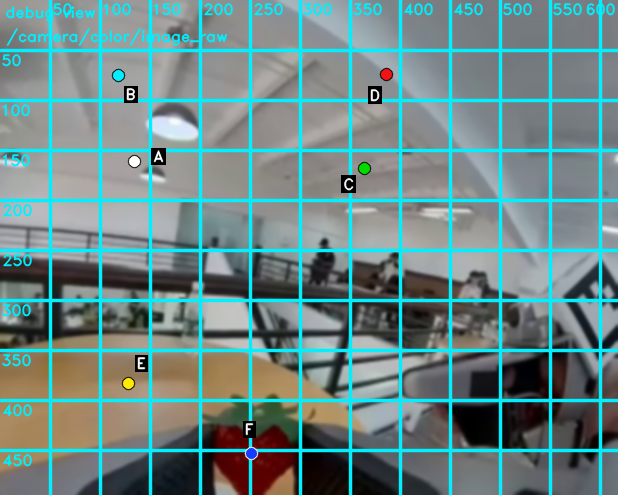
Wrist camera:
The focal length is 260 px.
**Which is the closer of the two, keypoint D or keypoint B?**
Keypoint D

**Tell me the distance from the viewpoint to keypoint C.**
5.90 m

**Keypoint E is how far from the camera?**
0.44 m

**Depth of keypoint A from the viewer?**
5.00 m

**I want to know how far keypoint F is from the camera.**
0.08 m

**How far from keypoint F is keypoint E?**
0.58 m

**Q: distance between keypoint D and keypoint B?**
4.26 m

